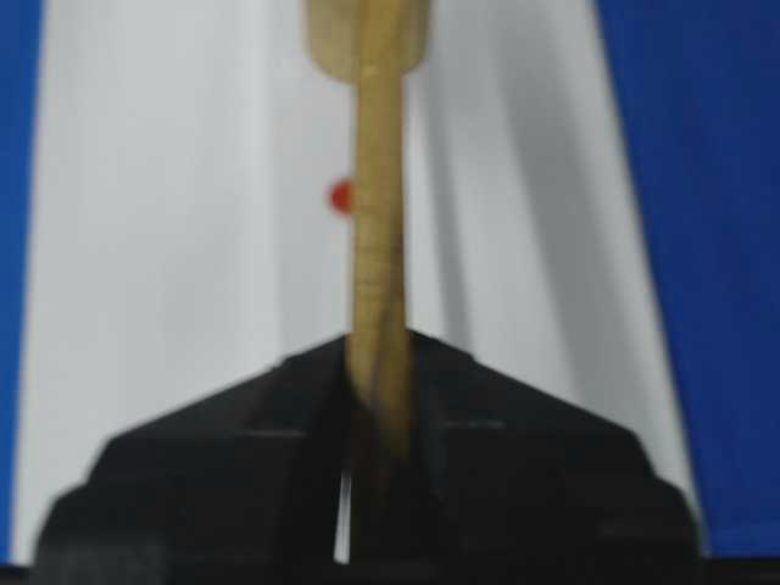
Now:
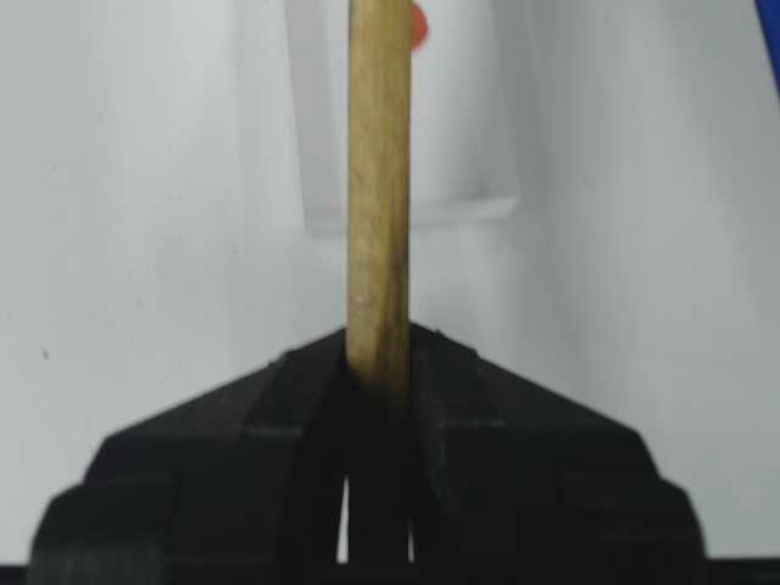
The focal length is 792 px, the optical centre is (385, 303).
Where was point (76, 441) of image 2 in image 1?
out of view
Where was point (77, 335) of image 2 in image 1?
out of view
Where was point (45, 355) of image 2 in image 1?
out of view
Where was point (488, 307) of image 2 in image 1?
out of view
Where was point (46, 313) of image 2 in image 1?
out of view
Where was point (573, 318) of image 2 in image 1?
out of view
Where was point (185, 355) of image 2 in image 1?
out of view
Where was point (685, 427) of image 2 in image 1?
out of view
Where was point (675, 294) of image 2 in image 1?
out of view
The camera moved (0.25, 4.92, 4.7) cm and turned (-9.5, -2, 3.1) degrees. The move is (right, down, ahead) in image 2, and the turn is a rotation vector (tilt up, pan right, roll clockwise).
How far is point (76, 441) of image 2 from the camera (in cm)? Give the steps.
In image 1: out of view, so can't triangulate
Estimated depth ≈ 19.7 cm
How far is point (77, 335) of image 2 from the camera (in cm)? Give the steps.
In image 1: out of view, so can't triangulate
Estimated depth ≈ 20.3 cm
